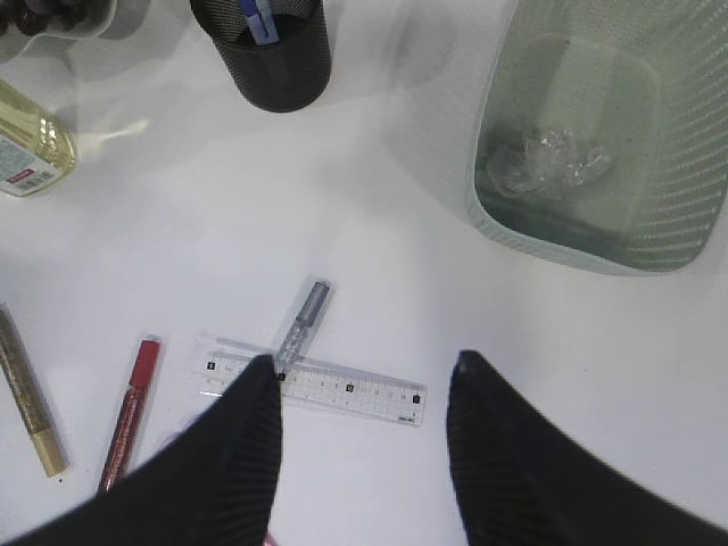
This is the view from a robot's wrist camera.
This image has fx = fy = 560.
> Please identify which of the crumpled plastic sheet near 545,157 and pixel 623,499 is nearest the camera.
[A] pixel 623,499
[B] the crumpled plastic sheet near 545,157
[A]
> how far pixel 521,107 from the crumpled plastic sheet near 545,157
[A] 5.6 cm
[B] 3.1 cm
[A]
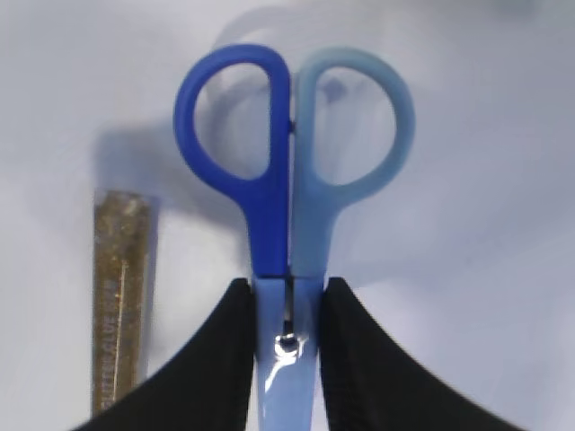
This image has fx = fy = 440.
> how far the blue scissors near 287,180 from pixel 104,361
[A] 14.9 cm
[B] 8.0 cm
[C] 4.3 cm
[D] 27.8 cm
[B]
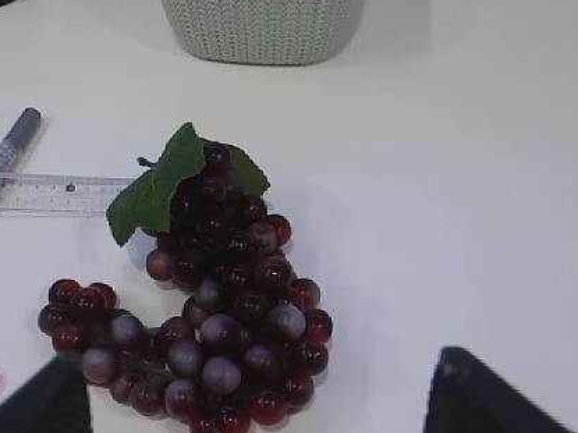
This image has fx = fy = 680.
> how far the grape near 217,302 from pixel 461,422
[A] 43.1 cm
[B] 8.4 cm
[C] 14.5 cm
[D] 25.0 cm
[D]
